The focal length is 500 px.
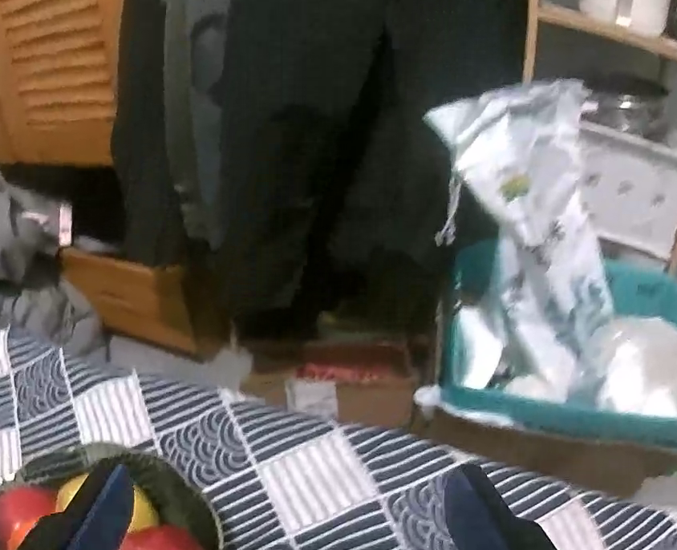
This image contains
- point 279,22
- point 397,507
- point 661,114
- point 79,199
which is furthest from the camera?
point 79,199

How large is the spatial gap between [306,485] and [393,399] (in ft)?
1.290

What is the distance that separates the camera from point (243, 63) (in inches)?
18.71

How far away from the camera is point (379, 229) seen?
0.632 metres

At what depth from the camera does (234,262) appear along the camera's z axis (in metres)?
0.589

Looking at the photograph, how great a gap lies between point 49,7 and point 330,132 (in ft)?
1.685

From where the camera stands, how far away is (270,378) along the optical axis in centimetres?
83.2

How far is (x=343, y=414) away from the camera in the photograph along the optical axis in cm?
70.8

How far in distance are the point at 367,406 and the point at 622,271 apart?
437 millimetres

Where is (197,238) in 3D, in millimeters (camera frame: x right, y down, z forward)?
(-190, -52, 655)

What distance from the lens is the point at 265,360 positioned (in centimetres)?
87.4

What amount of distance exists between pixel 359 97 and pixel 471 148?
154 millimetres

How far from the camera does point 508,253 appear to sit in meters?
0.511

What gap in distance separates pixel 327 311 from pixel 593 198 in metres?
0.506

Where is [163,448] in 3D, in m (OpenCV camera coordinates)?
(-0.153, 0.151, 0.396)

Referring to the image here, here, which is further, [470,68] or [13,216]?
[13,216]

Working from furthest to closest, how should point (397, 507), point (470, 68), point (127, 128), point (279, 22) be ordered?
point (127, 128) → point (470, 68) → point (279, 22) → point (397, 507)

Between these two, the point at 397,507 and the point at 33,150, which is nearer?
the point at 397,507

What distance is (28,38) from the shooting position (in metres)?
0.637

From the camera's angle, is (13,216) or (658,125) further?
(13,216)

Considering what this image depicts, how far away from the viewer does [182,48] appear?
1.657 ft

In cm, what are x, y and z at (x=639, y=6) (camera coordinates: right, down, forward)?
(43.3, -39.4, 53.2)

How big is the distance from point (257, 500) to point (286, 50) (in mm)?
419
